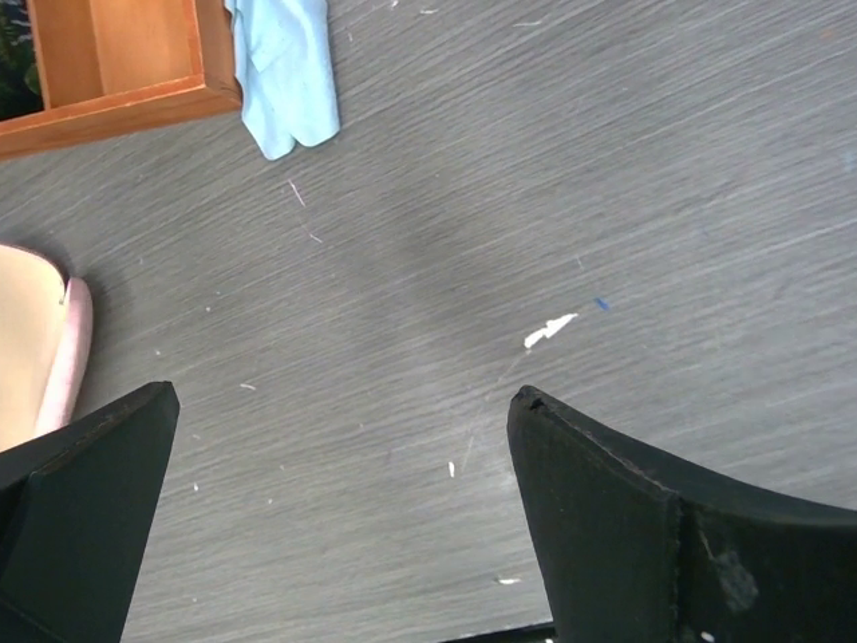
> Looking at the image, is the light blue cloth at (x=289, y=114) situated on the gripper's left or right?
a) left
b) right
a)
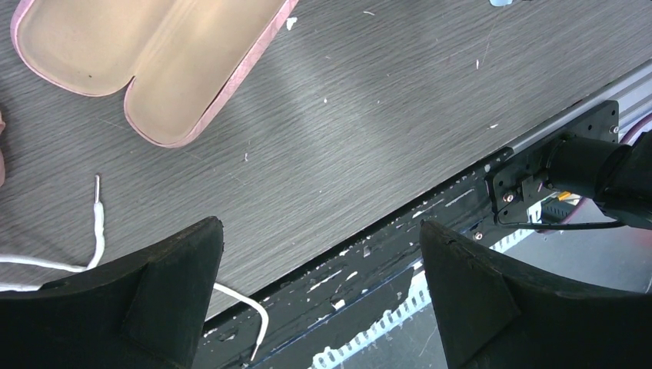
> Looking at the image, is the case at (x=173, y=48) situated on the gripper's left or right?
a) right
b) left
b)
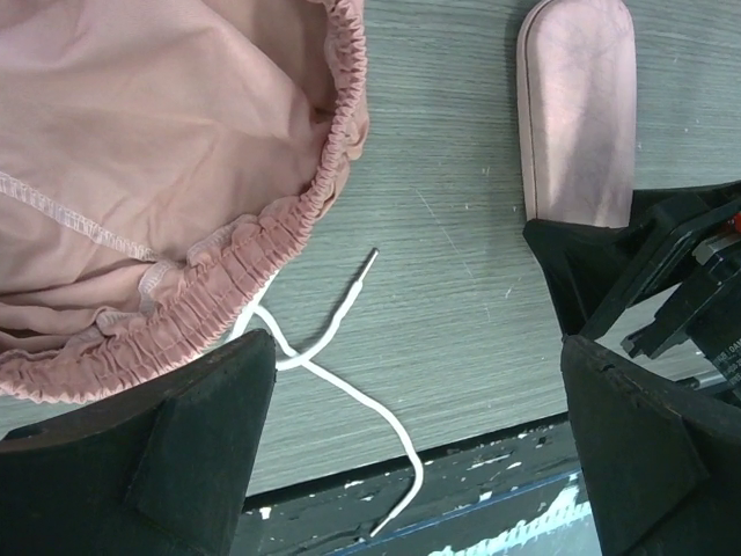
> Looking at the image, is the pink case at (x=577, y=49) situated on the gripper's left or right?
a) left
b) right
b)
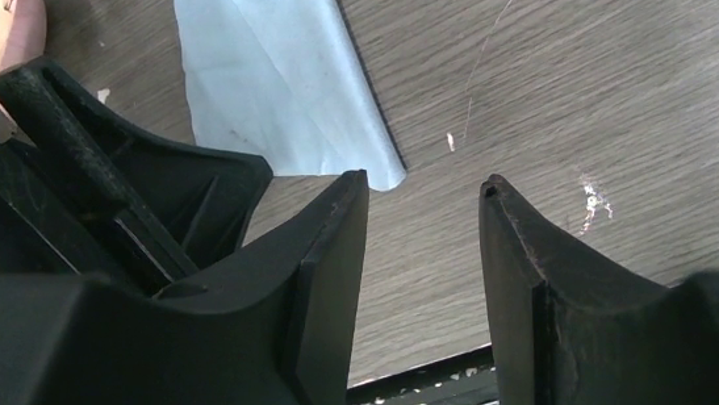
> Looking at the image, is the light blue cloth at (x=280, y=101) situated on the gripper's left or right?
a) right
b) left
b)
